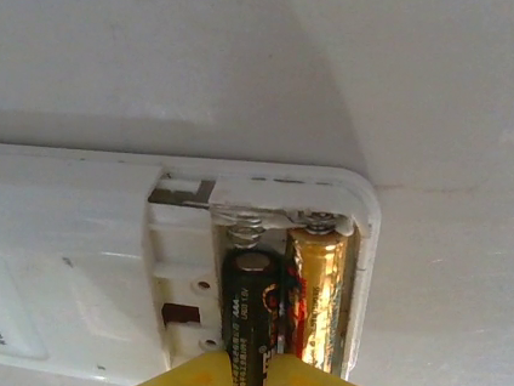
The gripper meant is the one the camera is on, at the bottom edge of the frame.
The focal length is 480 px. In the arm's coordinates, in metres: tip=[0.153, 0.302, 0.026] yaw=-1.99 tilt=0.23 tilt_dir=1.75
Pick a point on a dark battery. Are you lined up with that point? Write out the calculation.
Dark battery: at (251, 305)
Spot straight below the gripper: (265, 324)
Gap right in the picture: about 0.000 m
Gap up in the picture: about 0.022 m
Picture right, in the arm's axes = (cos(yaw), sin(yaw)) = (cos(-1.99), sin(-1.99)) = (-0.407, -0.913)
Picture up, in the arm's axes = (-sin(yaw), cos(yaw)) = (0.913, -0.407)
Move = gap right * picture right + gap up * picture up = 0.000 * (-0.407, -0.913) + 0.022 * (0.913, -0.407) = (0.020, -0.009) m
Goal = tip + move = (0.153, 0.302) + (0.020, -0.009) = (0.173, 0.293) m
Length of the move = sqrt(0.020^2 + (-0.009)^2) = 0.022 m
Lined up (within 0.02 m)? 0.022 >= 0.02, so no
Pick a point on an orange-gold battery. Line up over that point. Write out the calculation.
Orange-gold battery: at (319, 293)
Spot straight below the gripper: (265, 324)
Gap right in the picture: about 0.011 m
Gap up in the picture: about 0.025 m
Picture right, in the arm's axes = (cos(yaw), sin(yaw)) = (cos(-1.99), sin(-1.99)) = (-0.407, -0.913)
Picture up, in the arm's axes = (-sin(yaw), cos(yaw)) = (0.913, -0.407)
Move = gap right * picture right + gap up * picture up = 0.011 * (-0.407, -0.913) + 0.025 * (0.913, -0.407) = (0.018, -0.020) m
Goal = tip + move = (0.153, 0.302) + (0.018, -0.020) = (0.171, 0.282) m
Length of the move = sqrt(0.018^2 + (-0.020)^2) = 0.027 m
Lined up already (within 0.02 m)? 0.027 >= 0.02, so no
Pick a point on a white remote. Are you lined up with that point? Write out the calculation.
White remote: at (18, 268)
Spot straight below the gripper: (265, 324)
Gap right in the picture: about -0.041 m
Gap up in the picture: about 0.026 m
Picture right, in the arm's axes = (cos(yaw), sin(yaw)) = (cos(-1.99), sin(-1.99)) = (-0.407, -0.913)
Picture up, in the arm's axes = (-sin(yaw), cos(yaw)) = (0.913, -0.407)
Move = gap right * picture right + gap up * picture up = -0.041 * (-0.407, -0.913) + 0.026 * (0.913, -0.407) = (0.040, 0.027) m
Goal = tip + move = (0.153, 0.302) + (0.040, 0.027) = (0.193, 0.329) m
Length of the move = sqrt(0.040^2 + 0.027^2) = 0.048 m
Lined up (within 0.02 m)? 0.048 >= 0.02, so no
